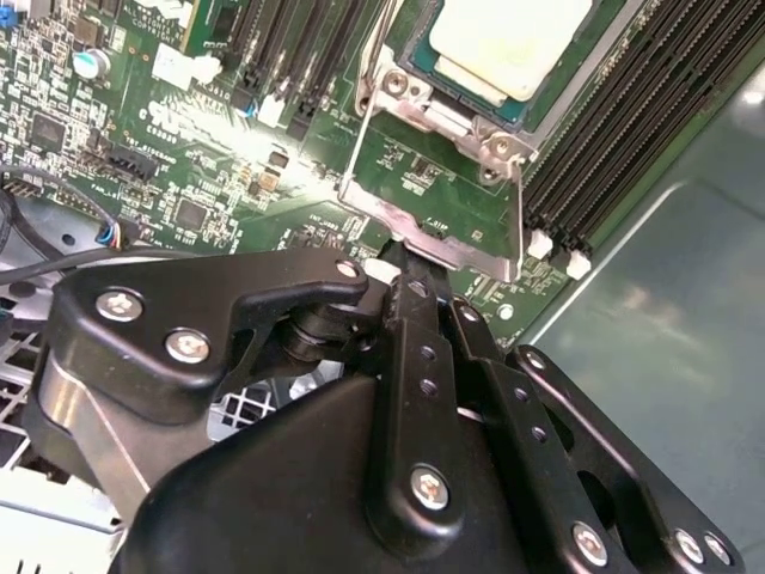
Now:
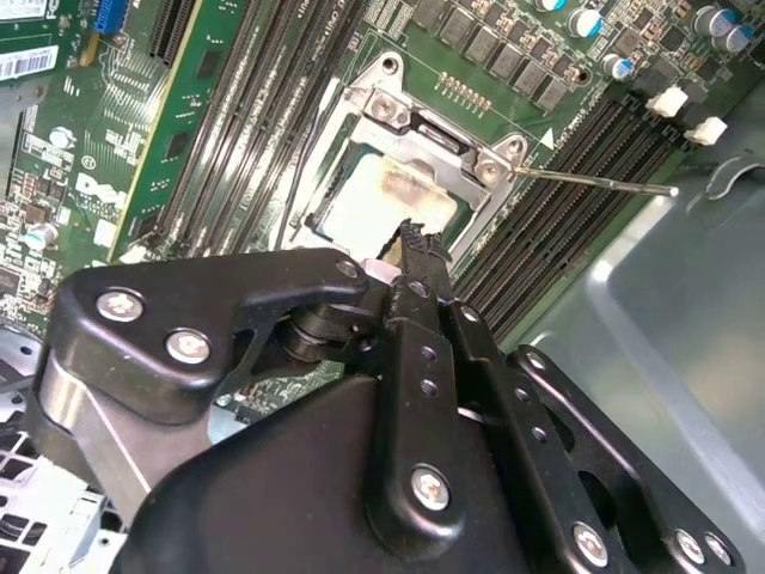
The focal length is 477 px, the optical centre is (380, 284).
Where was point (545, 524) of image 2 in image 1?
on the gripper
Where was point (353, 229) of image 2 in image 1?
[464, 38]
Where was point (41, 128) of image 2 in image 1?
out of view
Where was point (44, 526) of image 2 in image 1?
hidden
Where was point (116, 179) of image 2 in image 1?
out of view
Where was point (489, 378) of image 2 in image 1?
on the gripper
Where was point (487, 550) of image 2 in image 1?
on the gripper
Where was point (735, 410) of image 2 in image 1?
out of view
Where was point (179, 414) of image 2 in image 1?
on the gripper
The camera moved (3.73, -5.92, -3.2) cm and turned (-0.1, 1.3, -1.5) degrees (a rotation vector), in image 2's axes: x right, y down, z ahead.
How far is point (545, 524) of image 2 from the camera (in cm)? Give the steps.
Match in image 1: it moves with the camera, so can't triangulate
Depth: about 6.6 cm
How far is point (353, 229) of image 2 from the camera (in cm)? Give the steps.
Match in image 1: (464, 38)
Lens distortion: small
Without the rotation = (464, 38) rotated by (0.1, -1.3, 1.5) degrees = (459, 40)
Parallax in y = 40 - 229 = -189 px
Pixels from centre = 40 - 284 = -244 px
Depth = (focal length * move down - pixels from centre * move ahead) / parallax = (477 * (-5.92) - (-244) * (-3.2)) / (-189) = (-2823.84 - 780.8) / (-189) = -3604.64 / (-189) = 19.1 cm
